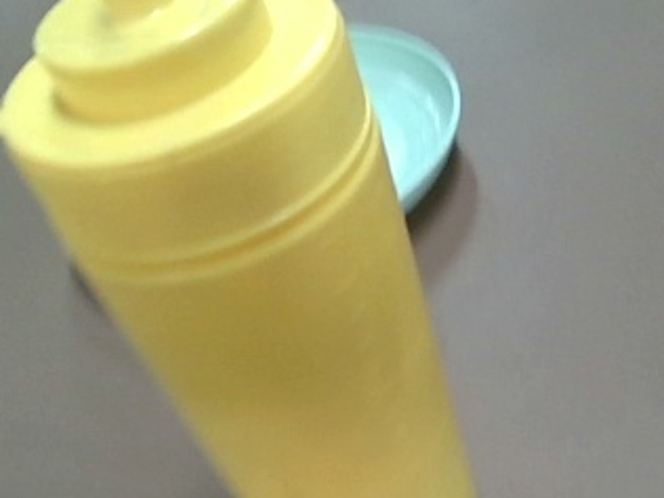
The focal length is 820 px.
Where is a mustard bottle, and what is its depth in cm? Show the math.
Location: (259, 293)
Endpoints: (80, 266), (348, 33)
Size in the image = √((348 − 80)² + (266 − 33)²) = 355 px
Real size ≈ 6.1 cm
Distance = focal length × real size ÷ size in the image = 820 × 6.1 ÷ 355 = 14.1 cm
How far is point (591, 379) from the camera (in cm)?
28.4
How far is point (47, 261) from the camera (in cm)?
39.8
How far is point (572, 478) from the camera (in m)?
0.26
